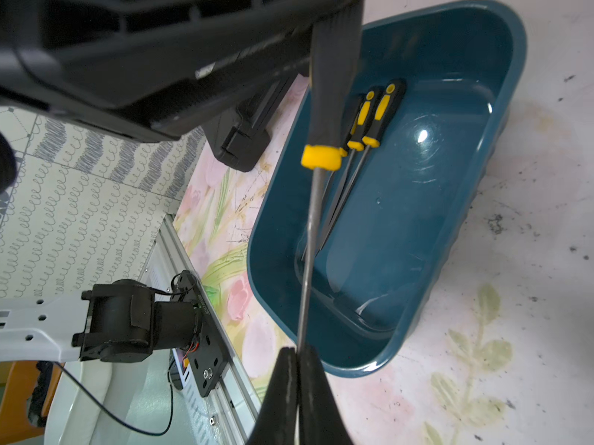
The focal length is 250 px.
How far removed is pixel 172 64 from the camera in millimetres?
60

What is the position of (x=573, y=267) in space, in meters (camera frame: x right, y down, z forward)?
(0.163, 0.025, 0.149)

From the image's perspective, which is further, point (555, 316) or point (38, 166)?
point (38, 166)

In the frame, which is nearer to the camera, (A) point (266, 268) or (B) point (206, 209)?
(A) point (266, 268)

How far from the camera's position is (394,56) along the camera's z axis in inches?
8.71

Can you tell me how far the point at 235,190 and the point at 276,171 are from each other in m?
0.192

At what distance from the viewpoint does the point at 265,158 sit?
1.260 feet

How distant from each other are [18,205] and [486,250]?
695 millimetres

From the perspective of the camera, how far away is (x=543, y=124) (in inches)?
6.74

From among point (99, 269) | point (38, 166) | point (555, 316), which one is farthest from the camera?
point (99, 269)

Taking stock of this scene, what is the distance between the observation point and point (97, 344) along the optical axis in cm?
28.3

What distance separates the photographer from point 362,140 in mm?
252

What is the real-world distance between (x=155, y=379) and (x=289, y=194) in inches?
16.87

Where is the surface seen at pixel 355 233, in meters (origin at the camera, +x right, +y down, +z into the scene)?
(0.057, 0.010, 0.248)

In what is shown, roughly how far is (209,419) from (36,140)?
512 millimetres

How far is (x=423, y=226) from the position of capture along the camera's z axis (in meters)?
0.207

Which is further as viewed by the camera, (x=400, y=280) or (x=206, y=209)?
(x=206, y=209)

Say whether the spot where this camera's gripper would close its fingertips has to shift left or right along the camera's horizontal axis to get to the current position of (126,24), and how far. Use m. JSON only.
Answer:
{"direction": "left", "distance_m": 0.034}

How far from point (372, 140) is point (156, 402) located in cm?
52.1

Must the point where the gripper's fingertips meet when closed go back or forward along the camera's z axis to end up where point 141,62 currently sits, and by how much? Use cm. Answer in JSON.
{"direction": "back", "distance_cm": 4.1}

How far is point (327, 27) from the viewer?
7.3 centimetres

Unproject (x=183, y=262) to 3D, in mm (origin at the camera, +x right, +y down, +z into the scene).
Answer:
(-227, 74, 496)

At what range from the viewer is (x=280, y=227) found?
271mm

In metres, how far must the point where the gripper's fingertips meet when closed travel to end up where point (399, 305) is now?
0.139

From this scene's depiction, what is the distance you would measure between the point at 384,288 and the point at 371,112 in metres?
0.160

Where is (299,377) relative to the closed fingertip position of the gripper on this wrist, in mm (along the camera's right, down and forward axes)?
(1, -3, -15)

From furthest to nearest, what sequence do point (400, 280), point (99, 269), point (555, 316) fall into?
point (99, 269)
point (400, 280)
point (555, 316)
